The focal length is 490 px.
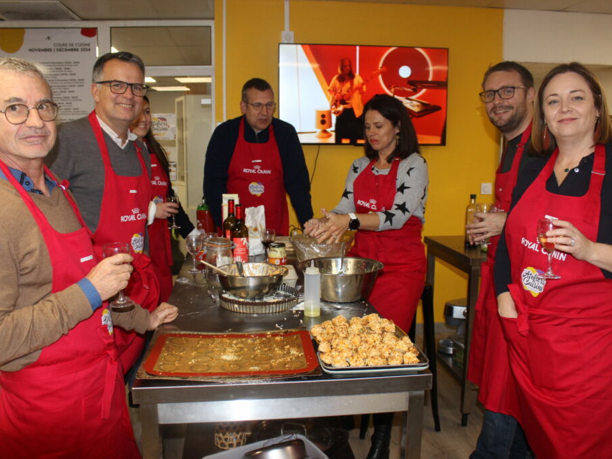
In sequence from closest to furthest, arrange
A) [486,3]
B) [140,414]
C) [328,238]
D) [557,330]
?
[140,414] < [557,330] < [328,238] < [486,3]

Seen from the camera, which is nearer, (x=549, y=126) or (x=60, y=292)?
(x=60, y=292)

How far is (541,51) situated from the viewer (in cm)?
455

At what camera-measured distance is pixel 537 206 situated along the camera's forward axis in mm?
1790

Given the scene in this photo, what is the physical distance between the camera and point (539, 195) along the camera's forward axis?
5.93 ft

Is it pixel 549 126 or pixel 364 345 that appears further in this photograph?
pixel 549 126

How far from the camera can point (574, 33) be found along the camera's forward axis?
4.57m

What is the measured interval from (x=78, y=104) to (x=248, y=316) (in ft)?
12.6

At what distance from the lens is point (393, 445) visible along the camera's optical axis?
2.80 meters

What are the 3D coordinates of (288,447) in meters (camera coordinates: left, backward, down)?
(0.05, -1.46, 0.65)

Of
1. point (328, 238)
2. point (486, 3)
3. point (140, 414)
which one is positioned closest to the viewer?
point (140, 414)

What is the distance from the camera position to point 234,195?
9.62 ft

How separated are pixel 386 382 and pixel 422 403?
0.45 feet

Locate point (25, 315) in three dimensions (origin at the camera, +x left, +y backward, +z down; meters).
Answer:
(0.73, -1.27, 0.22)

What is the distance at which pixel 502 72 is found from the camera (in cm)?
247

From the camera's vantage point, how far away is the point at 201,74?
4.69 m

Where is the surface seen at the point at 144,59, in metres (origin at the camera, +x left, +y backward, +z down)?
(1.58, -4.76, -1.66)

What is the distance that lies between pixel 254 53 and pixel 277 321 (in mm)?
3178

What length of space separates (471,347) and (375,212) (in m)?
0.88

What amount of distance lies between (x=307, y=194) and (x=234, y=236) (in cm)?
115

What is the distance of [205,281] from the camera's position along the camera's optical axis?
228cm

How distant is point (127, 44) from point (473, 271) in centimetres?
385
